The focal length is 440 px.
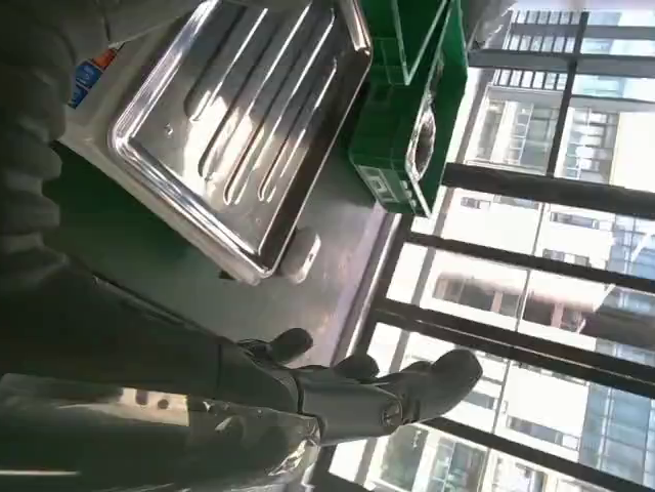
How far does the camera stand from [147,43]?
1.069 feet

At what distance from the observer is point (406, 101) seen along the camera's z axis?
75.2 cm

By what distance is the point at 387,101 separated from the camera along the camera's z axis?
0.766 metres

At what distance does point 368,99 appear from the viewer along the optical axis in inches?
30.64

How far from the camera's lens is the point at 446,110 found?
3.167ft

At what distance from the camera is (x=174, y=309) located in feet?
1.567

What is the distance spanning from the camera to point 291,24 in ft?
1.466
